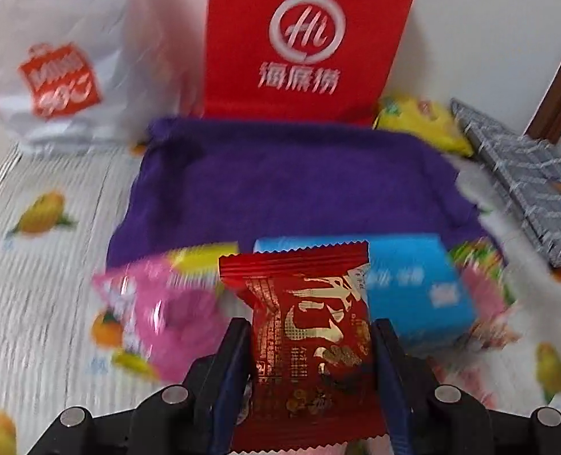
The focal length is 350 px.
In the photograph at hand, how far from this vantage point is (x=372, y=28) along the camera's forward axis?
13.90 inches

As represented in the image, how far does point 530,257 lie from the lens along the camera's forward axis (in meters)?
0.35

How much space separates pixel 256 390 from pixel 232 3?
14.61 inches

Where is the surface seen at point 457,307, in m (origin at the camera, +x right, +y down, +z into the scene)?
(0.127, 0.058, 0.226)

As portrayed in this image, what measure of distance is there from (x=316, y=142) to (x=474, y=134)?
0.843ft

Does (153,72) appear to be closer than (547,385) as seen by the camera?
No

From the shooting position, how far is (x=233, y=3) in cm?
32.3

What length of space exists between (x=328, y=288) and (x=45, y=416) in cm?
22.8

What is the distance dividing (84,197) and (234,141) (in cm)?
18.7

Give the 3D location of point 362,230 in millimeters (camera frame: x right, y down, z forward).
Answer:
(81, 3, 343)

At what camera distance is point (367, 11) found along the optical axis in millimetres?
337

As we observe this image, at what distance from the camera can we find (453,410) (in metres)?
0.06

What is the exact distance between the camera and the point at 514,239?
1.230 feet

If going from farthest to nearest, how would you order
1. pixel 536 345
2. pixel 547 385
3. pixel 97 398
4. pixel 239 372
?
pixel 536 345 > pixel 547 385 > pixel 97 398 > pixel 239 372

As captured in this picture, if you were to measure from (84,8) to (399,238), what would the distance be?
0.36 meters

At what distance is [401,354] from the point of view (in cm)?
8.6

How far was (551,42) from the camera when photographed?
18.22 inches

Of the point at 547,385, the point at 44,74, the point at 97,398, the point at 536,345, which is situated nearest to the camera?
the point at 97,398

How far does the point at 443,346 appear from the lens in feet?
0.82

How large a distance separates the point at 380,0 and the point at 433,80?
25.7 cm

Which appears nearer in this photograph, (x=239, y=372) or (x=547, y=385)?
(x=239, y=372)

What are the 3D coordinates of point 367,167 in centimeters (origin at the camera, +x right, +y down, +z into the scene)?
(10.7, -7.6, 42.6)

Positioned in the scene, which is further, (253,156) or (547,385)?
(253,156)
